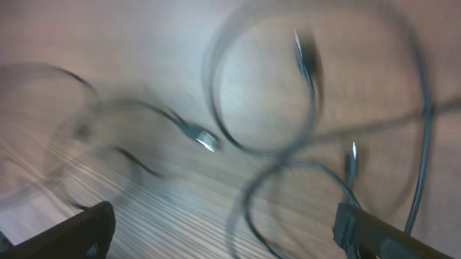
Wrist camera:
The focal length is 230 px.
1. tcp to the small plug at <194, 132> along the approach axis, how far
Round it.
15 cm
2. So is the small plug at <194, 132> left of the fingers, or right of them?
Left
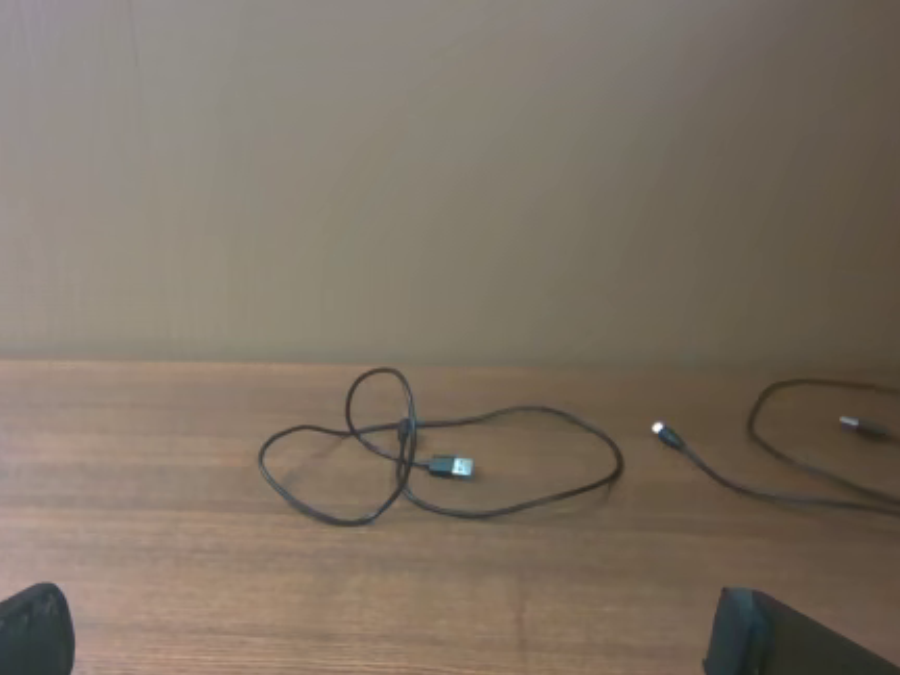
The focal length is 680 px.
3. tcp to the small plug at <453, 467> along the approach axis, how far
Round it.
33 cm
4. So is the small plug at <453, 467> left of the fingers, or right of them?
Right
